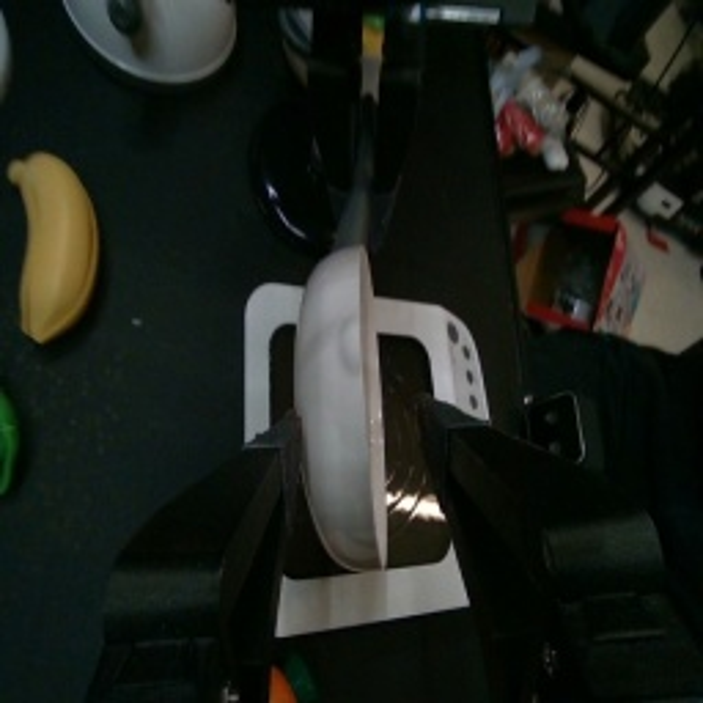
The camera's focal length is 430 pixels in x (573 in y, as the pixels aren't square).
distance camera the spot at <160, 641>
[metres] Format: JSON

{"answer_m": 0.069}

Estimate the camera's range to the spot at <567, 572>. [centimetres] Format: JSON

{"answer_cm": 7.1}

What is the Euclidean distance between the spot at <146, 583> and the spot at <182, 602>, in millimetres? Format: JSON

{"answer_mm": 7}

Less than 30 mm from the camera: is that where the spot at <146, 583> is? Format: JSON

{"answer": false}

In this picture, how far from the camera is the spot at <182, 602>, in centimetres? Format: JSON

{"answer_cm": 6.9}

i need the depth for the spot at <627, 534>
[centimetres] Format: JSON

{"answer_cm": 7.2}

